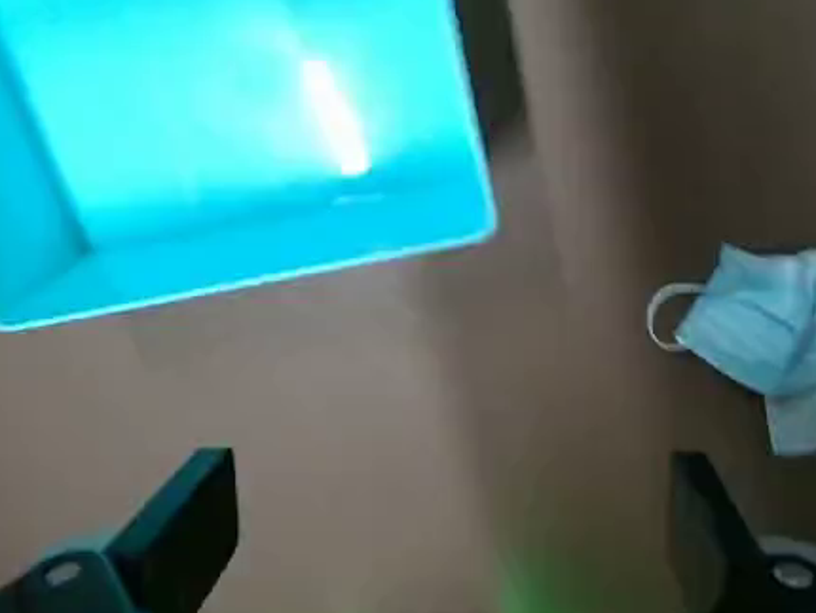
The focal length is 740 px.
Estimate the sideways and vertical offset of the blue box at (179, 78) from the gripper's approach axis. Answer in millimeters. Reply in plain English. The alignment correction needed for the blue box at (179, 78) in the gripper's own frame is 212 mm left and 104 mm up.
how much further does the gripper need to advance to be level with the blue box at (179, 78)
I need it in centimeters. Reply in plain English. For the fingertips to be even with the blue box at (179, 78), the arm must advance 35.1 cm.
